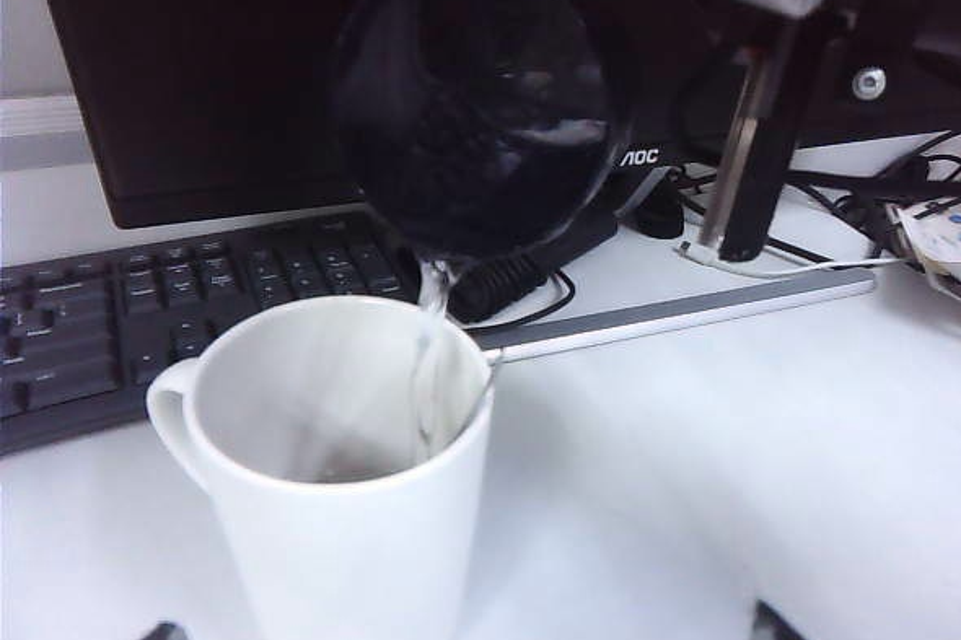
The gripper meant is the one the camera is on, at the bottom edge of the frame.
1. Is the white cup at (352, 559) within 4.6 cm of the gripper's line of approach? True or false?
False
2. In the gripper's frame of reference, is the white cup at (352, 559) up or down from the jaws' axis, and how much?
Down by 6.8 cm
